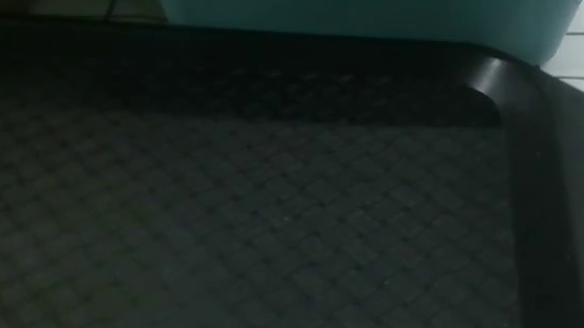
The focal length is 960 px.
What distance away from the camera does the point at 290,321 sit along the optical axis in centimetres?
29.7

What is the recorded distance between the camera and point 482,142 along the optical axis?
1.192ft

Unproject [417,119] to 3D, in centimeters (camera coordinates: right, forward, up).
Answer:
(4.9, 37.5, 1.8)

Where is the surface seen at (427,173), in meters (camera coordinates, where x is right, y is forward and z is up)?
(0.050, 0.351, -0.004)

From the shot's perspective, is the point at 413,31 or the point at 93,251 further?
the point at 413,31

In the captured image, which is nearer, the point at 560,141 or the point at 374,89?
the point at 560,141

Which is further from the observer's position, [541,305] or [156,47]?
[156,47]

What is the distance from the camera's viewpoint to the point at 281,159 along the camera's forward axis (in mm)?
359

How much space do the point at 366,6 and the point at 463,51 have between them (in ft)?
0.144

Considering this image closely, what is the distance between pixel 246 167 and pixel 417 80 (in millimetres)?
85

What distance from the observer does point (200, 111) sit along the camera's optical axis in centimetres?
38.4

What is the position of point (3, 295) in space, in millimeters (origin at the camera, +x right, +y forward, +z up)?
(-88, 311, -41)

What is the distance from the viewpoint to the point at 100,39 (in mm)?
409

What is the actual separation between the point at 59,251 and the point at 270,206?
0.232 feet

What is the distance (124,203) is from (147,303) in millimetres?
50

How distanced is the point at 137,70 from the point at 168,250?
0.351 feet

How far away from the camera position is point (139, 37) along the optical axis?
1.335 ft

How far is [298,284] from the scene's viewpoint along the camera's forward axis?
309 mm

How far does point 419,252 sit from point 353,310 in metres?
0.035

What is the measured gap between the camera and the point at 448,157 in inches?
14.05

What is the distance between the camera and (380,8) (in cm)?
39.3
